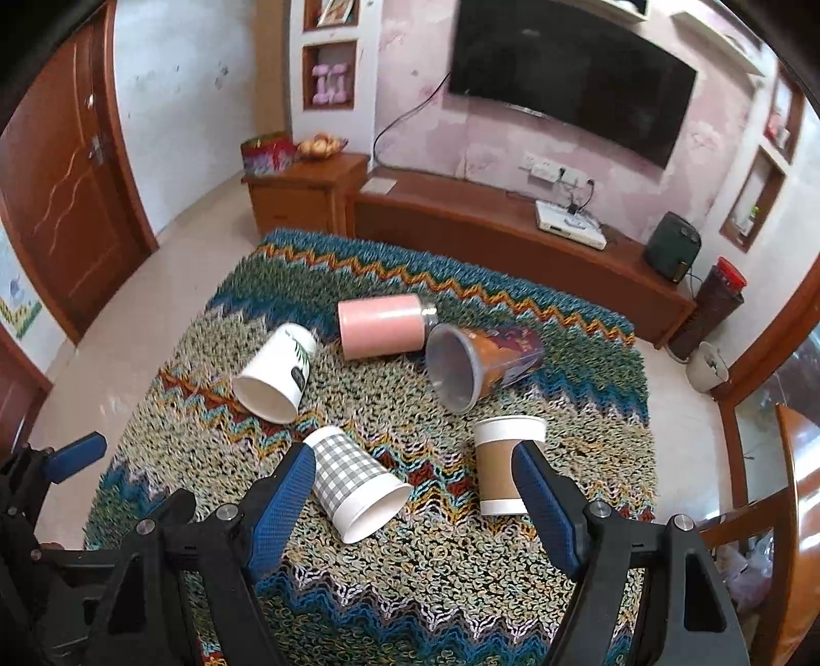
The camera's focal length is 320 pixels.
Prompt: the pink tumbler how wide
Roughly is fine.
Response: 0.06 meters

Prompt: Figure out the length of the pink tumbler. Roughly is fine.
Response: 0.10 meters

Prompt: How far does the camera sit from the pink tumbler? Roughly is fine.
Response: 0.33 meters

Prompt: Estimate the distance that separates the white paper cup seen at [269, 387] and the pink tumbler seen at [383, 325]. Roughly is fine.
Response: 0.13 meters

